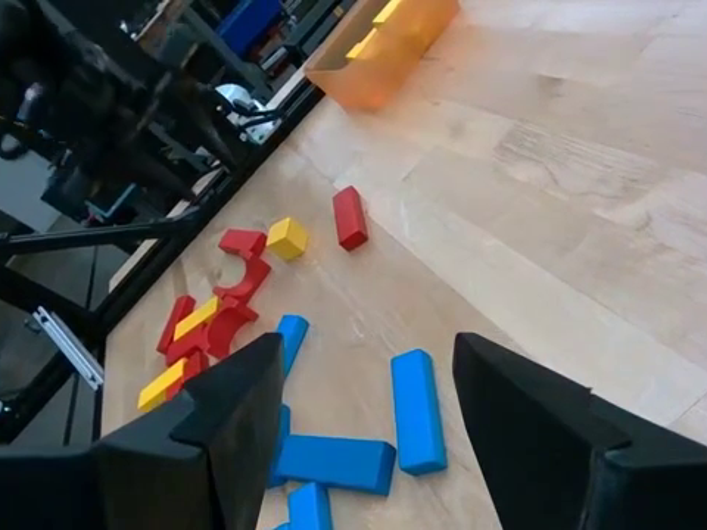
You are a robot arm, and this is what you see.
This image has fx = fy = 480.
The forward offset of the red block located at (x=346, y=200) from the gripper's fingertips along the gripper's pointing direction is 37.3 centimeters.
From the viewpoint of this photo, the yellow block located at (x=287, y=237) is 49.7 centimeters away.
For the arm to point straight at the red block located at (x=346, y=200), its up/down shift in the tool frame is 4.9 centimeters down.
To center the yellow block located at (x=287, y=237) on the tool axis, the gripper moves 5.3 centimeters to the left and 9.0 centimeters down.
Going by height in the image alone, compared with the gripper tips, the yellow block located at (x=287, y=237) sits higher.
